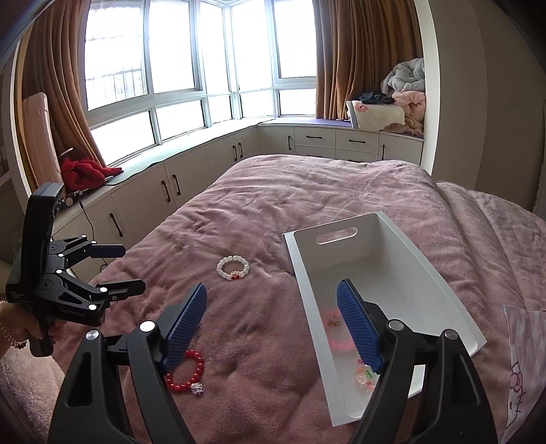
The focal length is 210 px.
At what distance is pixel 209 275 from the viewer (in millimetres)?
396

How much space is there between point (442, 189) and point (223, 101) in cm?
243.7

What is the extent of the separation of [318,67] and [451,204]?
72.74 inches

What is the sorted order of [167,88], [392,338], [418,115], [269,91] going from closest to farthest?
1. [392,338]
2. [418,115]
3. [167,88]
4. [269,91]

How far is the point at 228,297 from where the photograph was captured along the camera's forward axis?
0.35 meters

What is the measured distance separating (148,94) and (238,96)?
1.27 meters

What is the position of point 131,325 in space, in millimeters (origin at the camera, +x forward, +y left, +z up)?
(298, 268, -187)

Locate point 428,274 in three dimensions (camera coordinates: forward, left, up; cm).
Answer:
(21.3, -20.2, -6.1)

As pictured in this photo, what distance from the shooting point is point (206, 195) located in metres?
0.67

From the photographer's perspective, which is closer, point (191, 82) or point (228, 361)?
point (228, 361)

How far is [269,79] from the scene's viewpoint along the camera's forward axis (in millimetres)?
1993

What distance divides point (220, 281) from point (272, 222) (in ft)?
0.66

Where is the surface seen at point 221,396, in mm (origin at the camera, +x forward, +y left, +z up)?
(210, 70, -229)

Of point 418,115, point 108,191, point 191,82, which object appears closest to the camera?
point 108,191

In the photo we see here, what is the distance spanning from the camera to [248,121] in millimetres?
2052

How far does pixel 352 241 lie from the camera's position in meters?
0.37

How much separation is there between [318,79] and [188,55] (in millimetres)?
1360

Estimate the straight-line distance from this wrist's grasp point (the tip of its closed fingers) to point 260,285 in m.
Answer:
0.25

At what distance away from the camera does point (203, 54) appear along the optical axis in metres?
1.60

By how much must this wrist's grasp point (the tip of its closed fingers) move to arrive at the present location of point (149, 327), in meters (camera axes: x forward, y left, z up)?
(-0.063, 0.050, -0.003)

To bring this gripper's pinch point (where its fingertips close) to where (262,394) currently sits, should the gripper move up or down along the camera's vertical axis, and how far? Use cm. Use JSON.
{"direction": "down", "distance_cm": 18.4}

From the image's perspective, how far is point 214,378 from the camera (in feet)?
0.77

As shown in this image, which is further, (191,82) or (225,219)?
(191,82)

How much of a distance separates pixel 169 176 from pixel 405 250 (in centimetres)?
114.1

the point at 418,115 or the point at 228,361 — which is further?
the point at 418,115

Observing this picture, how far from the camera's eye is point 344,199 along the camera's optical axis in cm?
57.0

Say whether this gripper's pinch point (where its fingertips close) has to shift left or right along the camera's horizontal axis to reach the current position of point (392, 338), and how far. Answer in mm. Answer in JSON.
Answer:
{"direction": "right", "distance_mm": 46}
